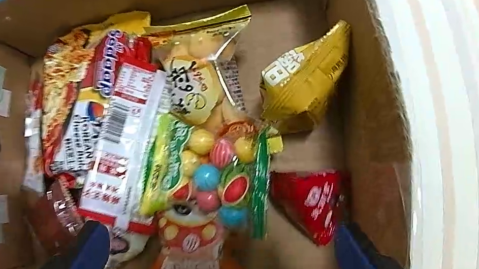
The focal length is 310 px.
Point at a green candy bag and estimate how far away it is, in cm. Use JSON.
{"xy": [218, 180], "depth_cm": 19.9}
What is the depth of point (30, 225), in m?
0.28
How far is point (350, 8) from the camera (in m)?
0.16
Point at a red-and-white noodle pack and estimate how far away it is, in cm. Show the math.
Pixel: (126, 138)
Edges: (97, 140), (146, 152)
Size in the image = √((146 - 97)² + (152 - 140)²) = 50 px
Real size ≈ 3.8 cm
Distance = focal length × real size / size in the image = 310 × 3.8 / 50 = 23.6 cm
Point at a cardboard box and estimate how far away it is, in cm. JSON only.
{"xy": [380, 78], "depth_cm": 13.8}
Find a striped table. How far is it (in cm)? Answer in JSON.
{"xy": [472, 108], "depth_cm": 21.0}
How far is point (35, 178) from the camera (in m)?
0.28
